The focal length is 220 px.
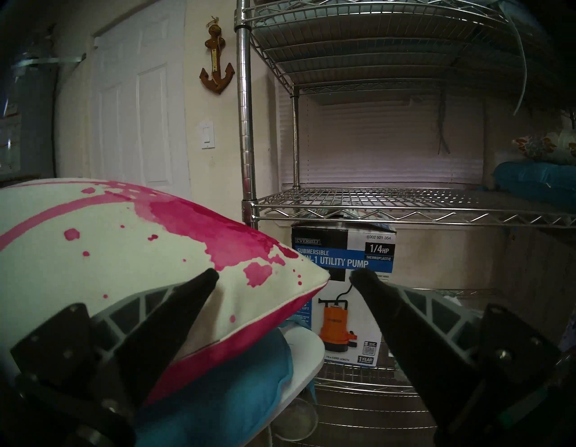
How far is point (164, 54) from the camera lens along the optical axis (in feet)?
3.061

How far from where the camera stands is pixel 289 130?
89.5 cm

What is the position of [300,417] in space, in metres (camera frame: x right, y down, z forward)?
(0.052, 0.704, 0.690)

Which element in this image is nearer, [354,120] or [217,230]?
[217,230]

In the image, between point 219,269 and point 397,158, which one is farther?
point 397,158

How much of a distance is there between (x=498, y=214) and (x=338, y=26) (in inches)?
18.14

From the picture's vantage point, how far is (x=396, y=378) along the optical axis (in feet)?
1.429

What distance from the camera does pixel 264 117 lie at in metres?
0.870

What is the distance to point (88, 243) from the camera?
0.100 metres

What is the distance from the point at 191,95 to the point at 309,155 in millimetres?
604

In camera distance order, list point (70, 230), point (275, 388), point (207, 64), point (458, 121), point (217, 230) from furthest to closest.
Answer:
point (207, 64) → point (458, 121) → point (275, 388) → point (217, 230) → point (70, 230)

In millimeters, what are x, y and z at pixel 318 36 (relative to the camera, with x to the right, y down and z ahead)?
(71, -403, 424)

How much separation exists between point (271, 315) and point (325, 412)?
83.0 centimetres

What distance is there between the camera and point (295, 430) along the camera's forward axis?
64.8 centimetres

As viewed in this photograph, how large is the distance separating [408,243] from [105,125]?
173.6cm

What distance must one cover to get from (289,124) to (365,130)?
1.023ft

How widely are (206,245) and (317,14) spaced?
18.21 inches

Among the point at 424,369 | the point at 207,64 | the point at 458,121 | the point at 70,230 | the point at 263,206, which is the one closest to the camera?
the point at 424,369

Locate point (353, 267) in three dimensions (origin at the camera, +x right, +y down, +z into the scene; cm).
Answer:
(13.3, 8.9, 42.5)

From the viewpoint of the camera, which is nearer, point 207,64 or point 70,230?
point 70,230

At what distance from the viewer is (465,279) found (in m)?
0.800

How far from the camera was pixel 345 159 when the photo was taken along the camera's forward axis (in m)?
0.914

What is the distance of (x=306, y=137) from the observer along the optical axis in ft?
3.080
